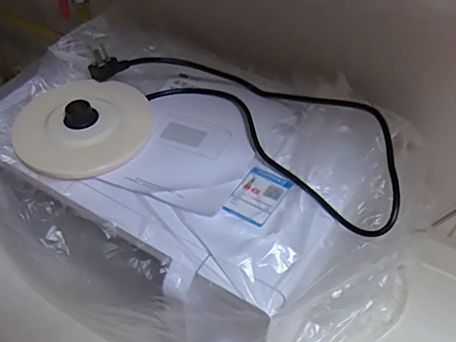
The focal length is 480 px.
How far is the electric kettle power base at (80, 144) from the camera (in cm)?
51.9
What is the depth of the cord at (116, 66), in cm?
51.4
